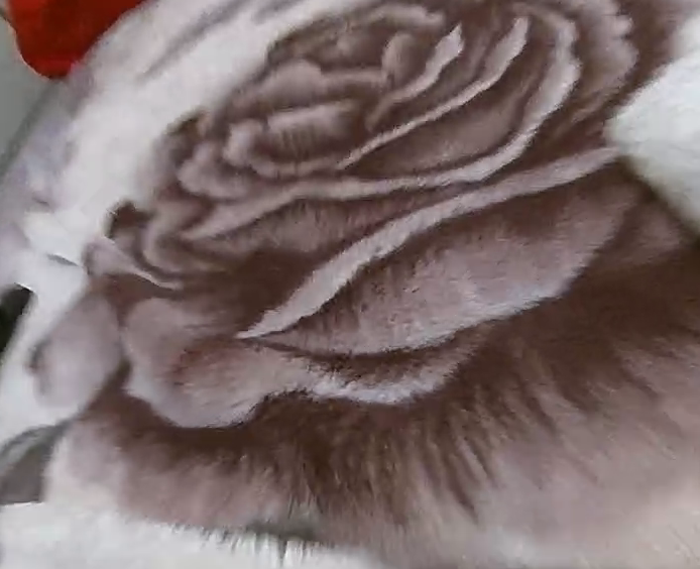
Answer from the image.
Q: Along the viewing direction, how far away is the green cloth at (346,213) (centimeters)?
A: Not visible
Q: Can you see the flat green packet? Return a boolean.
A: False
